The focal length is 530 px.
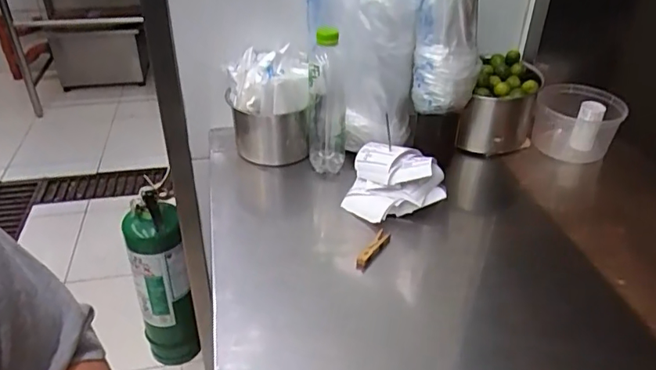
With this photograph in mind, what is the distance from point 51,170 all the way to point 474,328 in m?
2.228

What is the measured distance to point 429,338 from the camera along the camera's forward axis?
64.6 cm

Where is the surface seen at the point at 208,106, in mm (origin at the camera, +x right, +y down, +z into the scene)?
(-217, -143, 957)

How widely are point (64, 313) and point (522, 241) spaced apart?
2.194 ft

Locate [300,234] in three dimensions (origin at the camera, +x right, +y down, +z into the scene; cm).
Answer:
(-4.3, 8.0, 84.7)

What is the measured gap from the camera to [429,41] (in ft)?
2.496

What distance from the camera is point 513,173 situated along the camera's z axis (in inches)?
35.86

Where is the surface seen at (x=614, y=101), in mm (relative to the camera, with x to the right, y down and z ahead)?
(486, -142, 896)

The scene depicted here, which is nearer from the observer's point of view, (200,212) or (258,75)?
(258,75)

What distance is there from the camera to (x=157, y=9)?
2.725 feet

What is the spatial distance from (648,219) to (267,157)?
1.949 ft

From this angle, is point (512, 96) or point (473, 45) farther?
point (512, 96)

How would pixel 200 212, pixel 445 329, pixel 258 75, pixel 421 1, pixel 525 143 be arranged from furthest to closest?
pixel 200 212, pixel 525 143, pixel 258 75, pixel 421 1, pixel 445 329

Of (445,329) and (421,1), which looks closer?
(445,329)

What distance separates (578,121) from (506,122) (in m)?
0.116

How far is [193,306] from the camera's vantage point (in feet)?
3.872

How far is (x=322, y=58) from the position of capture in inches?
30.15

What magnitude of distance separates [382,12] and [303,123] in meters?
0.215

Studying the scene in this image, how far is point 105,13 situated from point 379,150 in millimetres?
2324

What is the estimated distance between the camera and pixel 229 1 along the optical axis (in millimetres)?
885

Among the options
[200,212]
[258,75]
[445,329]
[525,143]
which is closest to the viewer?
[445,329]

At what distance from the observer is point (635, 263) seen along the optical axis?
2.321 ft

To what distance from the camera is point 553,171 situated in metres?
0.901
